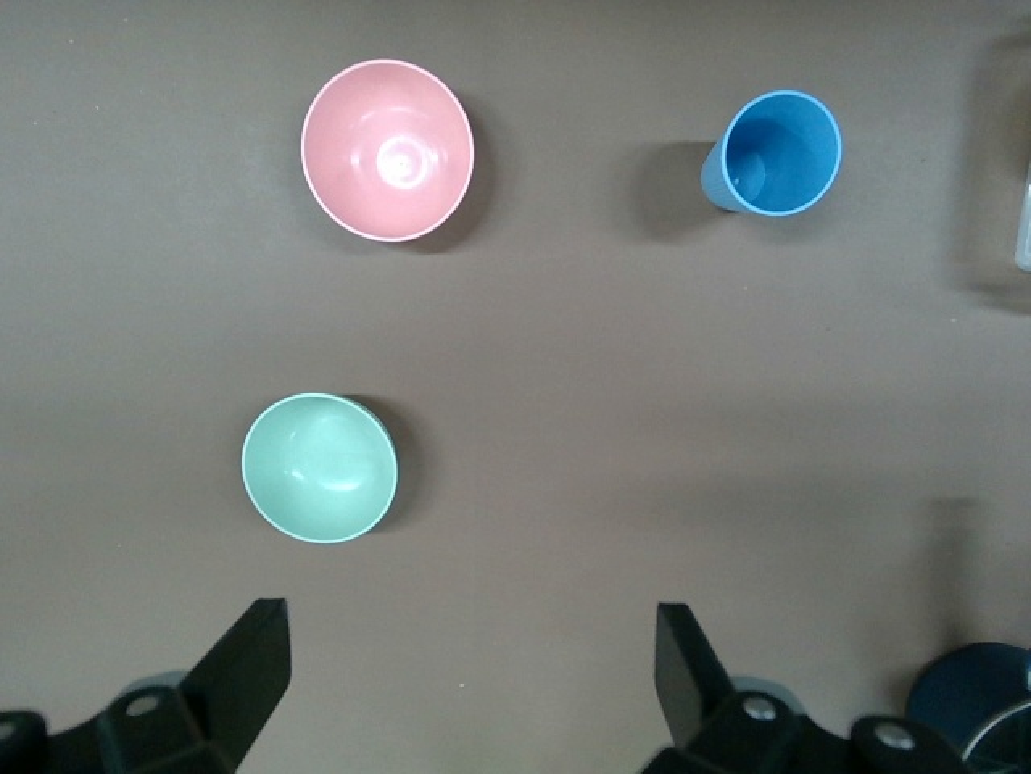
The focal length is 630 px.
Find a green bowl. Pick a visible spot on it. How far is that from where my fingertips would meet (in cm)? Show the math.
Where the fingertips would meet: pixel (478, 616), depth ~ 16.4 cm
Green bowl: pixel (319, 460), depth ~ 59.4 cm
Forward = object depth - fingertip depth = 59.4 - 16.4 = 43.0 cm
Right of the fingertips ~ -18.0 cm
Down from the fingertips ~ 0.8 cm
Straight-line distance = sqrt(forward**2 + right**2 + down**2) = sqrt(43.0**2 + (-18.0)**2 + 0.8**2) = 46.6 cm
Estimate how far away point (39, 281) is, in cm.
56.8
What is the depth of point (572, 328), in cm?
56.7
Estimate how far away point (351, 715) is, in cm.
65.3
